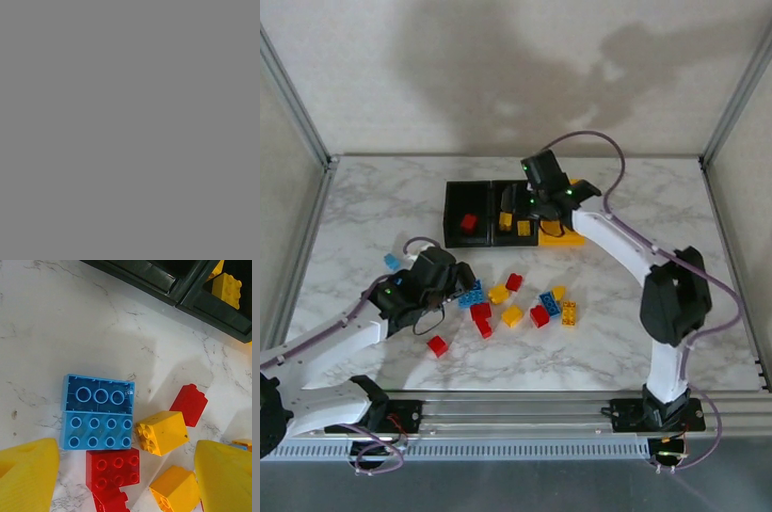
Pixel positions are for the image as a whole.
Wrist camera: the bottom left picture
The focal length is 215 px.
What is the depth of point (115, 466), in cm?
19.0
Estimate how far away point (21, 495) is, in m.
0.065
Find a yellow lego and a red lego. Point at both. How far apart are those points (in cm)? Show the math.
Yellow lego: pixel (174, 489), depth ~ 20.7 cm
Red lego: pixel (113, 469), depth ~ 19.1 cm
Offset in the image plane ~ 6.4 cm
Depth offset = 20.7 - 19.1 = 1.6 cm
Total distance = sqrt(offset in the image plane**2 + depth offset**2) = sqrt(6.4**2 + 1.6**2) = 6.6 cm
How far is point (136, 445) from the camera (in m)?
0.226
